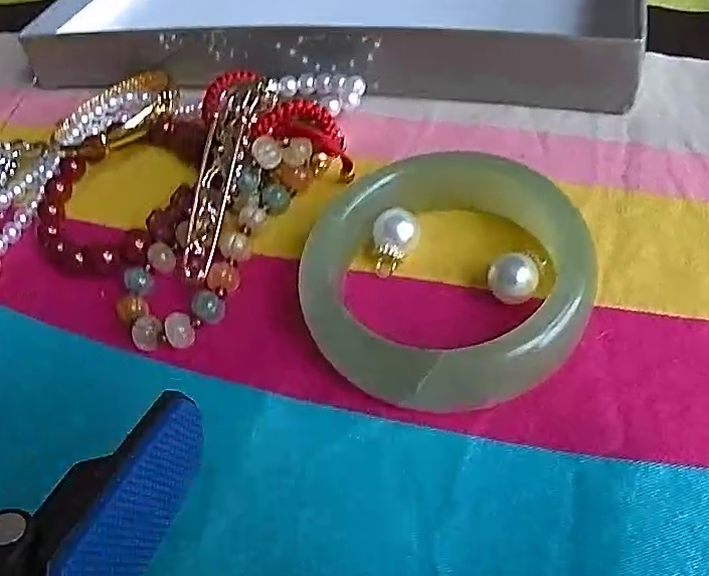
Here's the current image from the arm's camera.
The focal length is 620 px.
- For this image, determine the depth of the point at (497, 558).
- Approx. 5.0 in
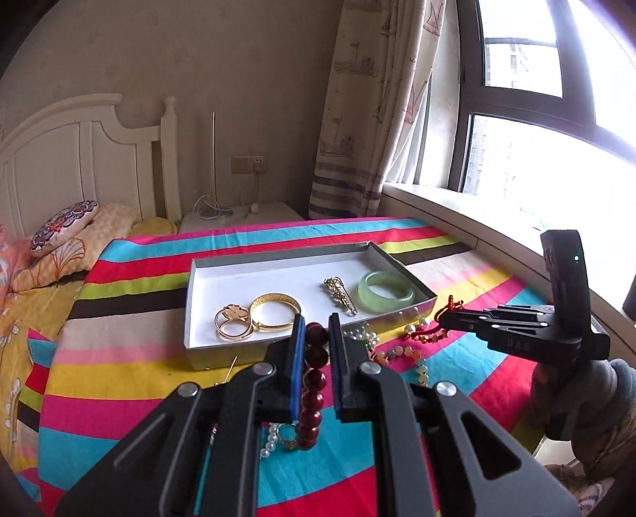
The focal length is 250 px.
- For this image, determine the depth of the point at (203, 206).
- Approx. 40.0 in
